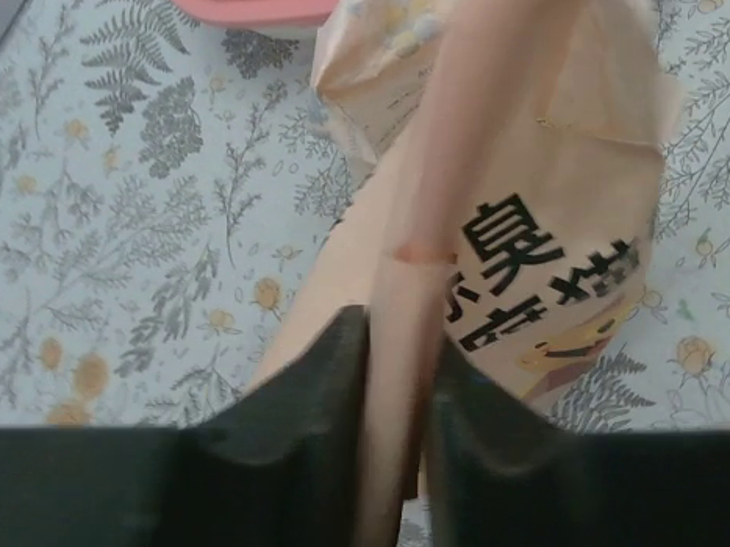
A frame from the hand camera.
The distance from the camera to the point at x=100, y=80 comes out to 46.5 centimetres.
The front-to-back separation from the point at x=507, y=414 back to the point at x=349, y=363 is 2.4 centimetres.
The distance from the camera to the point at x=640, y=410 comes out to 32.0 centimetres.
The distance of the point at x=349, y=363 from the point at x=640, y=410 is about 26.5 centimetres.
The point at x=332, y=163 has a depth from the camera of 39.6 centimetres.
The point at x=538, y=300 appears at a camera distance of 16.8 centimetres.
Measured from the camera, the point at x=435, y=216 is 9.7 centimetres away.
